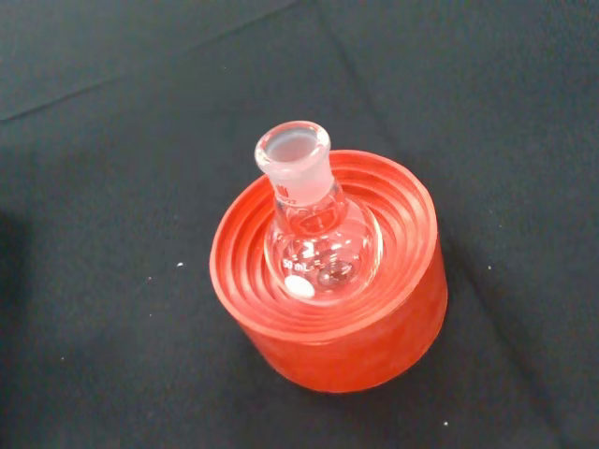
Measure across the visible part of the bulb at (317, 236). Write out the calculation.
Actual size: about 7.0 cm
Opposite edges: (266, 134), (348, 298)
Size in the image = sqrt((348 - 266)^2 + (298 - 134)^2) = 183 px
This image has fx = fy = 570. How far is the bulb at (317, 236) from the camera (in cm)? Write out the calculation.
Distance from the camera = focal length * actual size / size in the image = 570 * 7.0 / 183 = 21.8 cm
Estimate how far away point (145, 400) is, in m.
0.265
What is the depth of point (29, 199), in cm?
38.1
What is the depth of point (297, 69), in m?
0.390
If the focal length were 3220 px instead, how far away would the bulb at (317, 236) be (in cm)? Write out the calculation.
Distance from the camera = focal length * actual size / size in the image = 3220 * 7.0 / 183 = 123.2 cm
